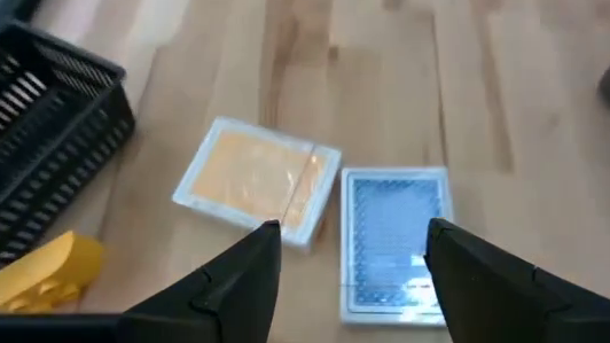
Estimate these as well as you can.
Tell me the width of the plastic-wrapped orange card pack @ (259, 176) in the real world.

9.0 centimetres

How far would I have to move to get from the plastic-wrapped orange card pack @ (259, 176) to the yellow block @ (40, 281) in a straight line?

12.9 centimetres

